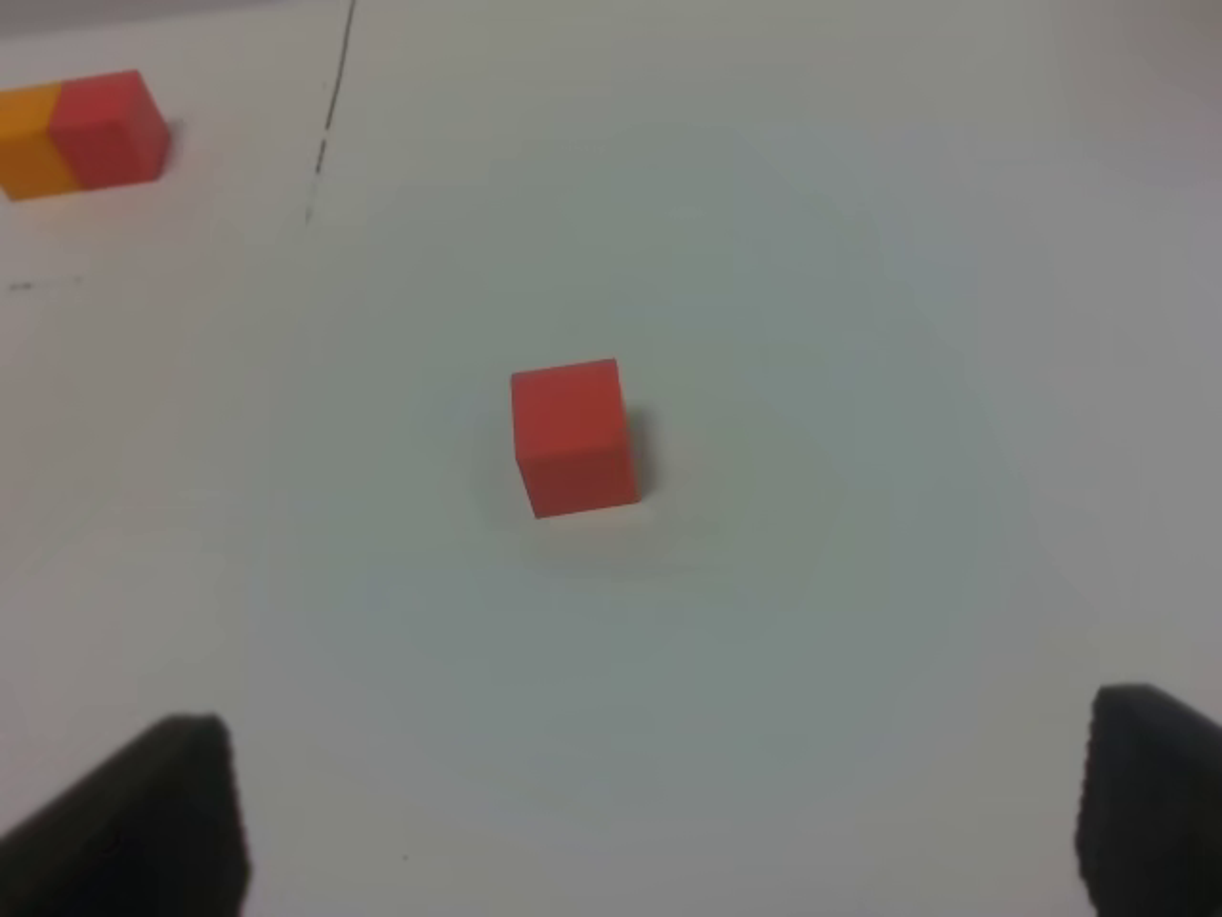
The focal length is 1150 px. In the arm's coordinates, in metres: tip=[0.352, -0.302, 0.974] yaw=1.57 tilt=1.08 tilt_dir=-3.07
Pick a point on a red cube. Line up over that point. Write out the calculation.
Red cube: at (575, 436)
Going straight down, the gripper lands: below the picture
Offset right in the picture ≈ -0.037 m
Offset up in the picture ≈ 0.203 m
Picture right, in the arm's axes = (cos(yaw), sin(yaw)) = (cos(1.57), sin(1.57)) = (0.001, 1.000)
Picture up, in the arm's axes = (-sin(yaw), cos(yaw)) = (-1.000, 0.001)
Move = offset right · picture right + offset up · picture up = -0.037 · (0.001, 1.000) + 0.203 · (-1.000, 0.001) = (-0.203, -0.037) m
Goal = tip + move = (0.352, -0.302) + (-0.203, -0.037) = (0.149, -0.339) m
Distance to move = √((-0.203)² + (-0.037)²) = 0.206 m
Lined up already (within 0.02 m)? 0.206 ≥ 0.02, so no
